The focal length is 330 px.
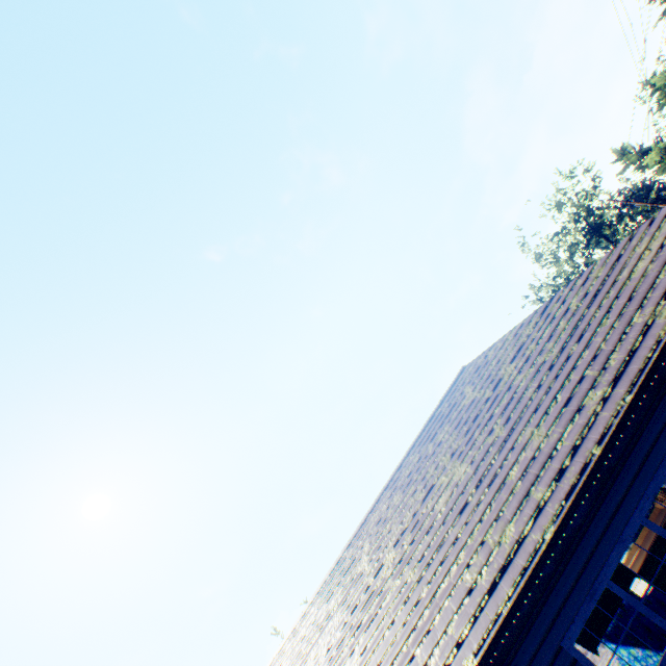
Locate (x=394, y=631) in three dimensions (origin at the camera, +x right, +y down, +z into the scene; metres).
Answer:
(1.15, 5.55, 6.20)

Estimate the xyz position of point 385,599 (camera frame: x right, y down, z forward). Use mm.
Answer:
(1119, 5686, 7094)

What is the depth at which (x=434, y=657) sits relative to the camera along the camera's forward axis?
16.5 ft

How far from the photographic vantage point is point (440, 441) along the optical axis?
31.3 ft

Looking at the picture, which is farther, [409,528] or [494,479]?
[409,528]

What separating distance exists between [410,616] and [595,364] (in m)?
5.62

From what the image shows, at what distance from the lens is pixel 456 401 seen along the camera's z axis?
1037cm

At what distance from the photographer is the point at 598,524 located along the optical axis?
4562 mm

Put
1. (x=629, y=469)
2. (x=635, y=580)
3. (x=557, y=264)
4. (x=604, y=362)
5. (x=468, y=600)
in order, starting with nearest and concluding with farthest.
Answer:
(x=629, y=469)
(x=468, y=600)
(x=604, y=362)
(x=635, y=580)
(x=557, y=264)

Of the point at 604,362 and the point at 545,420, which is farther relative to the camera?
the point at 545,420

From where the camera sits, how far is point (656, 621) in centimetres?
394

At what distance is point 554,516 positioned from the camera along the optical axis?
15.4 feet

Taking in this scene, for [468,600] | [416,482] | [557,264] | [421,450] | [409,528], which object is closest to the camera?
[468,600]

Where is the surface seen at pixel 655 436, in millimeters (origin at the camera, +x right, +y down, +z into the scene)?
(4522, 1454, 4676)

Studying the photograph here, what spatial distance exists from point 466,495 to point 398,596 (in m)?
2.47

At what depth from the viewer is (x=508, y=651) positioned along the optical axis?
4176 millimetres

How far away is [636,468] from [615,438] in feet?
1.46

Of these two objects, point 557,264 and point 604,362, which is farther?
point 557,264

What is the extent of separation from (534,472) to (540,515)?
796mm

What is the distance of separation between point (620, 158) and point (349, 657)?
36978 mm

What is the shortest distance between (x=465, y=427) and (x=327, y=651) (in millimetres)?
6297

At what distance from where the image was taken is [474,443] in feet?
25.8

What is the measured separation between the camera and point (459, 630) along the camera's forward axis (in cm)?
493
